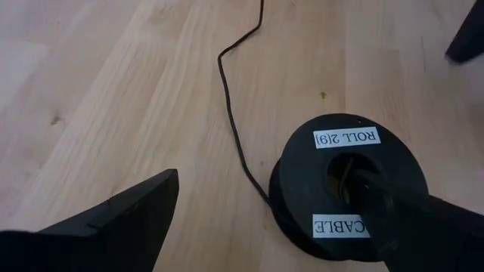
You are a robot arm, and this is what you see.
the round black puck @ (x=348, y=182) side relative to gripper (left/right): Right
